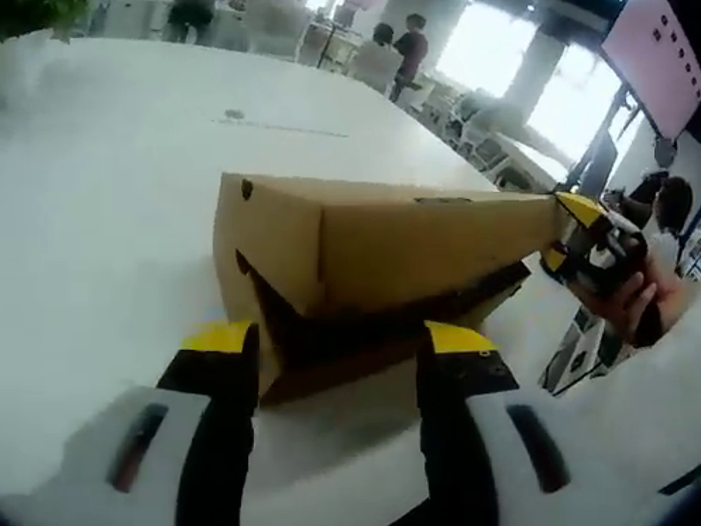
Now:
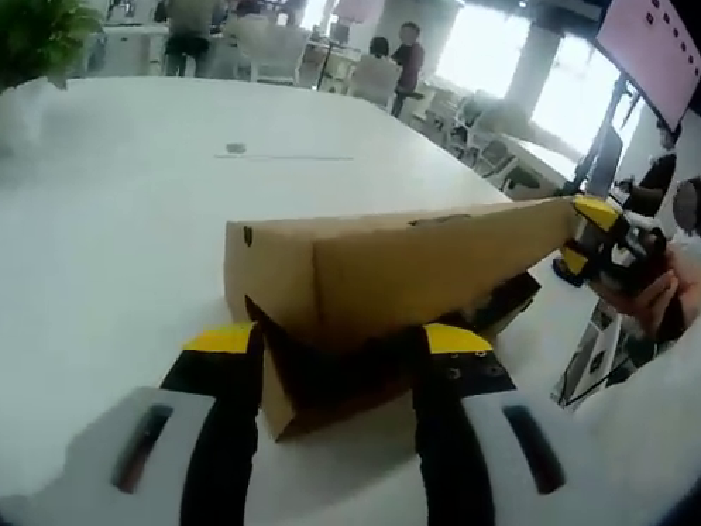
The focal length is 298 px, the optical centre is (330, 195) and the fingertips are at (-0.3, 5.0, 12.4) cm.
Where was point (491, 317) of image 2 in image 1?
[479, 296]
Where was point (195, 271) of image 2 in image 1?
[185, 228]
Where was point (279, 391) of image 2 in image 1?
[267, 346]
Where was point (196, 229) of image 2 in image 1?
[190, 187]
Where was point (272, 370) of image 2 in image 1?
[264, 329]
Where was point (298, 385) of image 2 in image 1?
[287, 341]
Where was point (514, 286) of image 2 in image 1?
[506, 272]
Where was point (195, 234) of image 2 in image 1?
[188, 192]
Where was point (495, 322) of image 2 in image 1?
[483, 301]
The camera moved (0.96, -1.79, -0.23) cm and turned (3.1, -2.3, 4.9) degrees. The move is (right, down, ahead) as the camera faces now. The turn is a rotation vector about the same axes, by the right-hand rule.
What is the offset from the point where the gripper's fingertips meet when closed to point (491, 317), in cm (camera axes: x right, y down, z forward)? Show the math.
Match in image 1: (479, 296)
Lens distortion: too large to triangulate
Depth ≈ 24.1 cm
Right of the camera ≈ 15.6 cm
Down from the camera ≈ 11.9 cm
Offset = (right, down, depth) - fingertips = (15.6, 11.9, 24.1) - (-0.3, 5.0, 12.4) = (15.9, 6.9, 11.7) cm
Is that point where the fingertips would close? no
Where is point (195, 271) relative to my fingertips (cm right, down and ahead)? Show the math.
Match in image 1: (185, 228)
Lens distortion: too large to triangulate
Depth ≈ 27.8 cm
Right of the camera ≈ -14.0 cm
Down from the camera ≈ 7.8 cm
Offset = (right, down, depth) - fingertips = (-14.0, 7.8, 27.8) - (-0.3, 5.0, 12.4) = (-13.7, 2.8, 15.4) cm
Is that point where the fingertips would close? no
